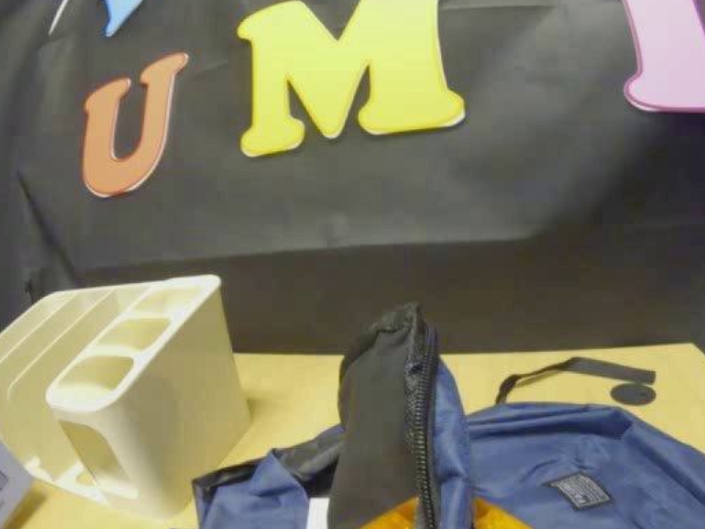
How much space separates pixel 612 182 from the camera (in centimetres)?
52.5

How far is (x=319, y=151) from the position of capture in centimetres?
68.3

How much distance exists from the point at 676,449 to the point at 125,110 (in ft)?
3.565

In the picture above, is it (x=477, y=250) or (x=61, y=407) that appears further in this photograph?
(x=477, y=250)

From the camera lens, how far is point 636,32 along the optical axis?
469 millimetres

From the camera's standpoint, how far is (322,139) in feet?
2.235

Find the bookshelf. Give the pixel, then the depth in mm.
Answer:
[132,397], 319 mm

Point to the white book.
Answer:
(318, 528)

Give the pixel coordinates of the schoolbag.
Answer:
[641,507]

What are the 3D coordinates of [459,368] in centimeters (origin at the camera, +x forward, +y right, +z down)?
(60.1, 14.9, 16.3)

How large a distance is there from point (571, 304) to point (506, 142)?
273 millimetres

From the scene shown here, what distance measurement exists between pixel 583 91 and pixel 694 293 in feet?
1.180

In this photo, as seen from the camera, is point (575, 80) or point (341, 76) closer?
point (575, 80)

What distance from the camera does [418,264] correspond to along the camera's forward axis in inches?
25.02

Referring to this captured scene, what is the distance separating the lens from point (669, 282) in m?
0.518

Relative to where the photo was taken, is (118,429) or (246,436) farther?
(246,436)

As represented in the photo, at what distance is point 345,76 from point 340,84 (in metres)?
0.017

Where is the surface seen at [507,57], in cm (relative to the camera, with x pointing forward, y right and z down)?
(55.9, 19.7, -34.7)

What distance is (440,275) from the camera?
62.9 centimetres

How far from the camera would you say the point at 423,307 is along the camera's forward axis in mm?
646
